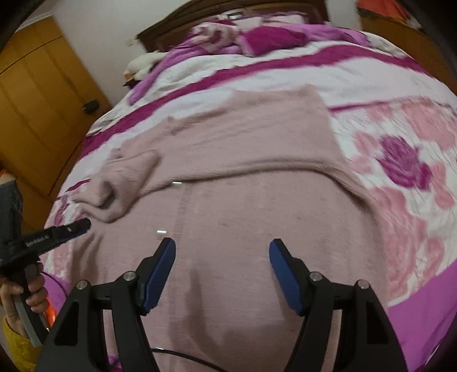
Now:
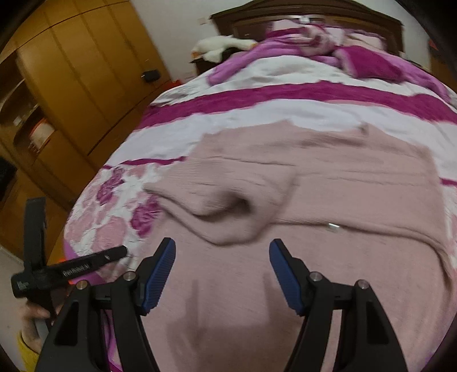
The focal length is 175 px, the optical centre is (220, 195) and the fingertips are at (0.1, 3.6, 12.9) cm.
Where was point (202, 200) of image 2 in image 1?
[98, 195]
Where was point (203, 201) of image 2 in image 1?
[98, 195]
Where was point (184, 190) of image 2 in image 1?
[92, 193]
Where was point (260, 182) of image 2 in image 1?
[121, 169]
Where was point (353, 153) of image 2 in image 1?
[215, 121]
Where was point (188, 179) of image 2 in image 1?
[94, 184]
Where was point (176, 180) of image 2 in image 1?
[90, 188]
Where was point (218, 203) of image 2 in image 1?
[104, 193]
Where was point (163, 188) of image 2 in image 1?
[82, 196]
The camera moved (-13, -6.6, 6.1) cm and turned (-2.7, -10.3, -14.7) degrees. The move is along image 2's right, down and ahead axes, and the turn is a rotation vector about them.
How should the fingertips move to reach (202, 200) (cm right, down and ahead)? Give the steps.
In image 1: (98, 195)
Lens distortion: too large to triangulate
Depth ≈ 22.1 cm
Right of the camera = (x - centre x) × depth / focal length = (202 - 220) × 22.1 / 175 = -2.3 cm
Down from the camera = (y - centre y) × depth / focal length = (200 - 195) × 22.1 / 175 = 0.6 cm
From the fingertips = (right, down, depth) - fingertips = (-2.3, 0.6, 22.1) - (0.1, 3.6, 12.9) = (-2.4, -3.0, 9.2) cm
If I closed now, would that point be between the fingertips? no
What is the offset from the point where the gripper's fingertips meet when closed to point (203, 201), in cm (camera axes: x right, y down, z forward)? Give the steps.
In image 1: (98, 195)
Lens distortion: too large to triangulate
Depth ≈ 21.8 cm
Right of the camera = (x - centre x) × depth / focal length = (203 - 220) × 21.8 / 175 = -2.1 cm
Down from the camera = (y - centre y) × depth / focal length = (201 - 195) × 21.8 / 175 = 0.7 cm
From the fingertips = (right, down, depth) - fingertips = (-2.1, 0.7, 21.8) - (0.1, 3.6, 12.9) = (-2.2, -2.9, 8.9) cm
If I closed now, would that point be between the fingertips? no
